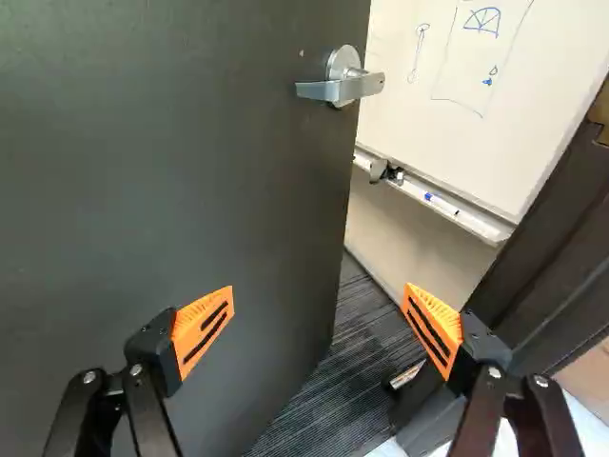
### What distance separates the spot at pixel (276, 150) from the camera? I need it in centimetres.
Around 34.4 centimetres.

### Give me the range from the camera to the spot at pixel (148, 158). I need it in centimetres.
Around 22.9 centimetres.

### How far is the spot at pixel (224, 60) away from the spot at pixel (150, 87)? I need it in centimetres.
Around 8.3 centimetres.

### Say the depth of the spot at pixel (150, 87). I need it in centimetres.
Around 20.8 centimetres.

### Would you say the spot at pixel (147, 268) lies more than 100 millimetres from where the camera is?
Yes.

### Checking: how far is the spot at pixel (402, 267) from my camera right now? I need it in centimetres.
Around 114.3 centimetres.

